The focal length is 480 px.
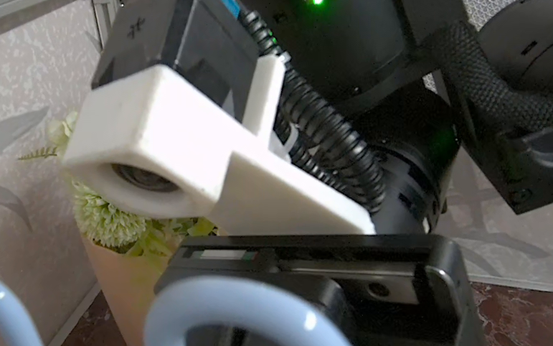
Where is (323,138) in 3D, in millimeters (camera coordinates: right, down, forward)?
(12, -9, 152)

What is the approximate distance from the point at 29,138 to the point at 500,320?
59.0 cm

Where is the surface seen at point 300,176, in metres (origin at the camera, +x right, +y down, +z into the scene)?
(0.005, 0.001, 0.132)

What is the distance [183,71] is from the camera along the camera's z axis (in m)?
0.11

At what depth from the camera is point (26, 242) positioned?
1.789ft

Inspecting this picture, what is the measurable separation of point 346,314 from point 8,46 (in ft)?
1.69

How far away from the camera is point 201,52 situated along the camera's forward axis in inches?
4.42

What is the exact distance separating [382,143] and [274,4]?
0.212 feet

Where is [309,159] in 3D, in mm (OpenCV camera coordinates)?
(9, -3, 160)

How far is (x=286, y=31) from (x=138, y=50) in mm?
85

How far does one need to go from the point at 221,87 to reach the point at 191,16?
1.7 centimetres

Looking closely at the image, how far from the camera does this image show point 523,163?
196 millimetres

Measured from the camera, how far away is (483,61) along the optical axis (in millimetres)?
199

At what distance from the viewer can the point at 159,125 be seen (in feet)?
0.33

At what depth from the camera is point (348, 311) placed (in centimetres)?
14.9

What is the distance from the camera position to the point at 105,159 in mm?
101

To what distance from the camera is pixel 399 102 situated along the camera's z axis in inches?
8.35
